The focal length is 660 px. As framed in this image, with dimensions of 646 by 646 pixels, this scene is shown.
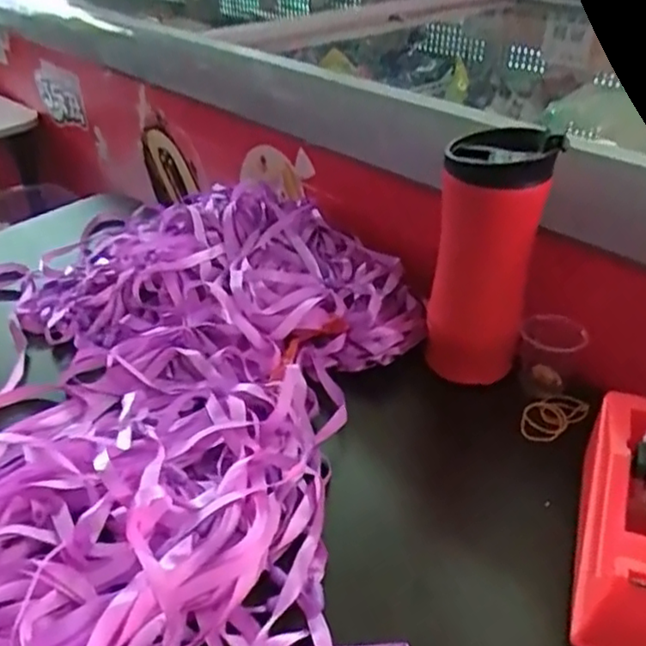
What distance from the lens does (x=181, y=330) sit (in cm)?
54.5

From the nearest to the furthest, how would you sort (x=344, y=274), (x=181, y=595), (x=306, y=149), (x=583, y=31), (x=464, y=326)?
1. (x=181, y=595)
2. (x=464, y=326)
3. (x=344, y=274)
4. (x=306, y=149)
5. (x=583, y=31)

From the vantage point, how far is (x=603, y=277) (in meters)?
0.512

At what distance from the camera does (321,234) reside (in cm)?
67.6

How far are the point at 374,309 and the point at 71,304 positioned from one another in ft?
0.905

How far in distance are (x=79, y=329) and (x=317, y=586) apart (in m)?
0.339

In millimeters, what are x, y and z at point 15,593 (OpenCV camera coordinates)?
(-167, 147, 359)

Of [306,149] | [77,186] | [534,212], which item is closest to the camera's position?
[534,212]

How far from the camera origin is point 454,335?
520 mm

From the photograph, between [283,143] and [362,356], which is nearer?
[362,356]

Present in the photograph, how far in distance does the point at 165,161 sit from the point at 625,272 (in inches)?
29.01

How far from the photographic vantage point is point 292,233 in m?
0.646

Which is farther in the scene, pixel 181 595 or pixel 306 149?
pixel 306 149

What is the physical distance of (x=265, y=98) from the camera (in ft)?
2.745

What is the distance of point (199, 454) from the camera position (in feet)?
1.462

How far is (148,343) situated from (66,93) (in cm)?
81.2

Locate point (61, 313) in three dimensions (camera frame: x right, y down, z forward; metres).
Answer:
(-0.236, -0.008, 0.595)

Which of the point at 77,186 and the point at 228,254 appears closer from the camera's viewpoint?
the point at 228,254

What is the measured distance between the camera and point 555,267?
51.3 cm

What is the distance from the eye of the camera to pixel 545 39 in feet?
8.001

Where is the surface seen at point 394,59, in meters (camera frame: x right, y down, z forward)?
(0.172, -0.633, 1.588)

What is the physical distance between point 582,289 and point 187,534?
1.137ft

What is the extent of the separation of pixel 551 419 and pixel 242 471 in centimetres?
24.6
